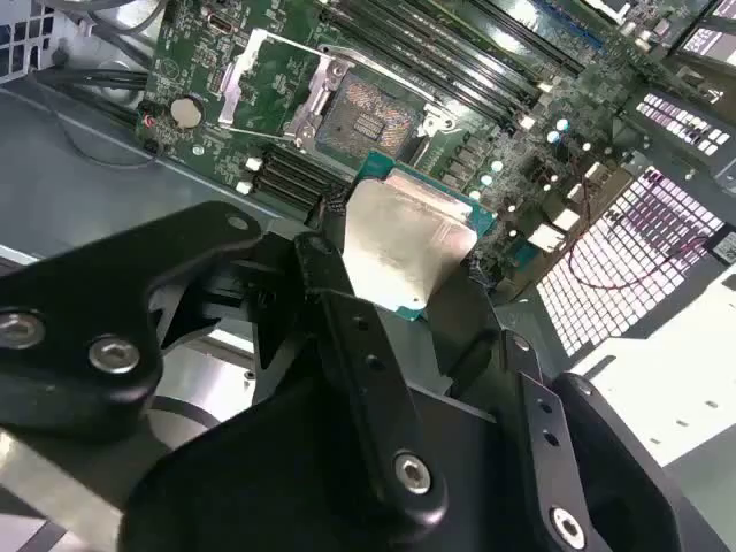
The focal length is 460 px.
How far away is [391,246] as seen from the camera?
14.5cm

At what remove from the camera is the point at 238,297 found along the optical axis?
10.5cm

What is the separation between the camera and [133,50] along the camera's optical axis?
30.2 cm

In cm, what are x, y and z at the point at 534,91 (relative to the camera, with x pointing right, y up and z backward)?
(10.9, 11.8, -29.4)

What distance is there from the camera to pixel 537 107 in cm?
28.7

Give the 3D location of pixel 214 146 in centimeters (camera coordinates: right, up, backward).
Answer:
(-10.8, 9.1, -32.5)

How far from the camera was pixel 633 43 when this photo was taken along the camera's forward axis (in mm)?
266

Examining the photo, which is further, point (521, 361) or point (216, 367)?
point (216, 367)

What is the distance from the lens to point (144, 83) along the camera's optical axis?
30.9 centimetres

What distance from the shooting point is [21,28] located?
0.853 ft

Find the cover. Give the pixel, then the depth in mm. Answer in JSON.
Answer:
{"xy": [314, 100], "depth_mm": 296}

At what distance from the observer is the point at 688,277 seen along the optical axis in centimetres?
22.8

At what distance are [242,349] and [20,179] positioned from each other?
6.02 inches

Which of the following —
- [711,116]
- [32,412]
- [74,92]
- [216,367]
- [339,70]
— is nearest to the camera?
[32,412]

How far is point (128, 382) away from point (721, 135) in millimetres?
273

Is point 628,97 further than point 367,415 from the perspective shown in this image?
Yes

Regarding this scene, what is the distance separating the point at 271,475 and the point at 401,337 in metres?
0.261

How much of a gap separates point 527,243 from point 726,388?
0.279 metres
